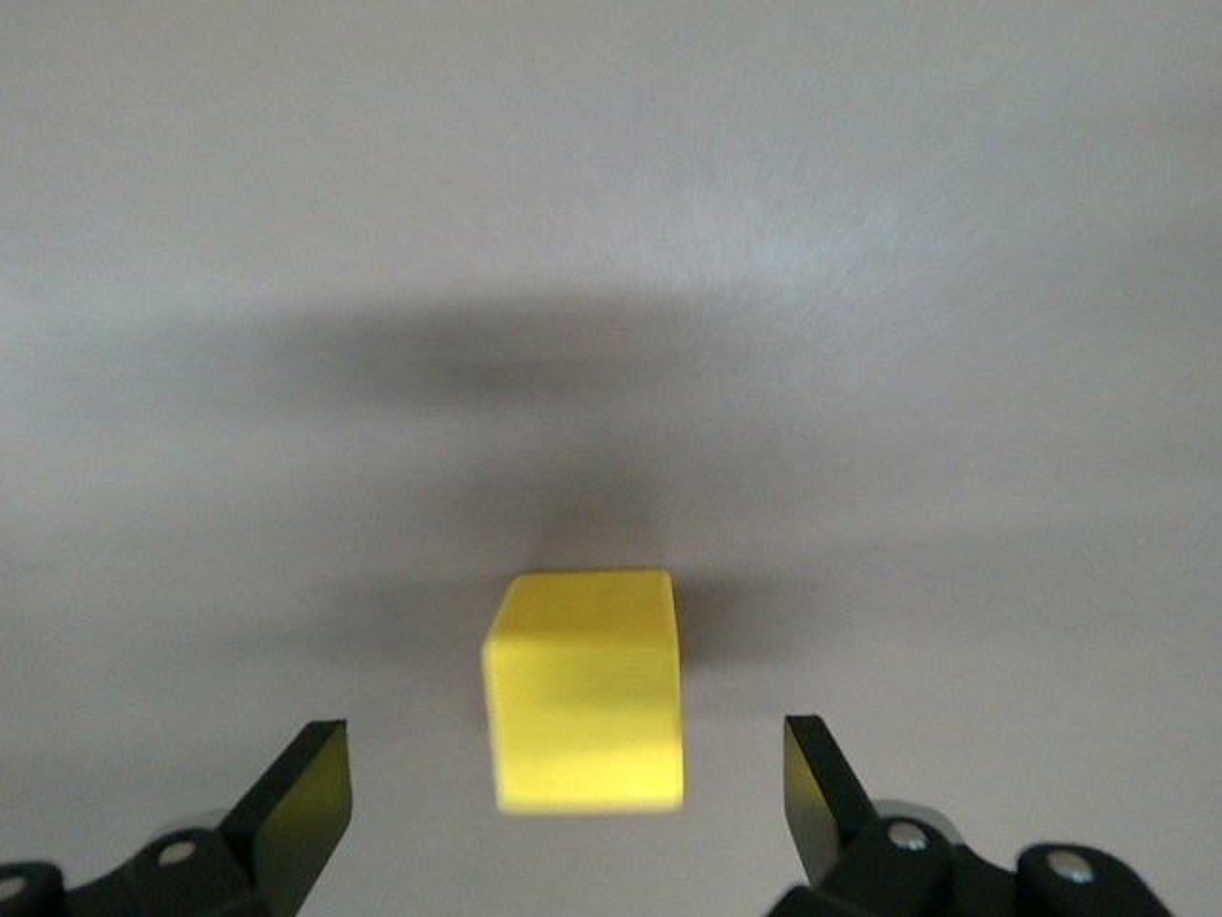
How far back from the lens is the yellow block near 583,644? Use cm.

19.0 centimetres

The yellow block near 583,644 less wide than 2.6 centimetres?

No

